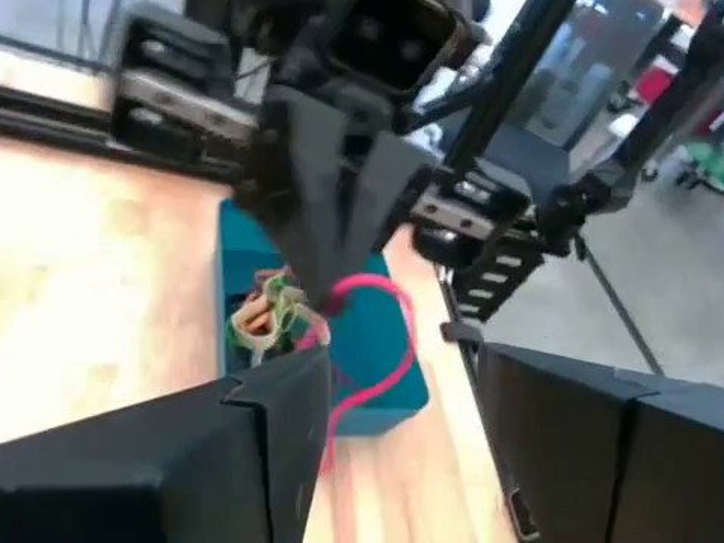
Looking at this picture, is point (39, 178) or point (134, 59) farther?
point (39, 178)

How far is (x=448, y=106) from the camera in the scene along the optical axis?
1.988 feet

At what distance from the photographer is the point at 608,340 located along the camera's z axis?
2.164 meters

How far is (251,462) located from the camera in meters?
0.058

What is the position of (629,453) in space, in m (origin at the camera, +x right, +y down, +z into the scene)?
(0.033, 0.023, 0.060)

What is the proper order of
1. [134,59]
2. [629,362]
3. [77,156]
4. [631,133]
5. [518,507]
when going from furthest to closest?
[629,362] → [631,133] → [77,156] → [518,507] → [134,59]

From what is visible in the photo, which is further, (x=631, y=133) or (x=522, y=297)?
(x=522, y=297)

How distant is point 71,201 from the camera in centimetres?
52.8

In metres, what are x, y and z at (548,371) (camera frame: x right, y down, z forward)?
(0.030, 0.016, 0.078)

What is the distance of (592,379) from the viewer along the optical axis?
71mm

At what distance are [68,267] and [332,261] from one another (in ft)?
1.378

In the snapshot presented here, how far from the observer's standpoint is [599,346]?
6.918ft

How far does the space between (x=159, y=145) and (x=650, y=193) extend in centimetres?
410.1

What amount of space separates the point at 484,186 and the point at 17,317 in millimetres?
412

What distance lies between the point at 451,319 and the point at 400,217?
442mm

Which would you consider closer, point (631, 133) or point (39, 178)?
point (39, 178)

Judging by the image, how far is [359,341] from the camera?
0.548 metres

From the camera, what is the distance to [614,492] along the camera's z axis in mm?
63

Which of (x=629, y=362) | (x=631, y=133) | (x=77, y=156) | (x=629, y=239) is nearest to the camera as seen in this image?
(x=77, y=156)

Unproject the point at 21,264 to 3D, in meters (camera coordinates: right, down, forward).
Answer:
(-0.322, -0.006, 0.453)

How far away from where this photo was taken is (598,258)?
2644 millimetres

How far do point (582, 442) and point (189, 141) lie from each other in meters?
0.191

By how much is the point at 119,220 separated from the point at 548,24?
0.522m
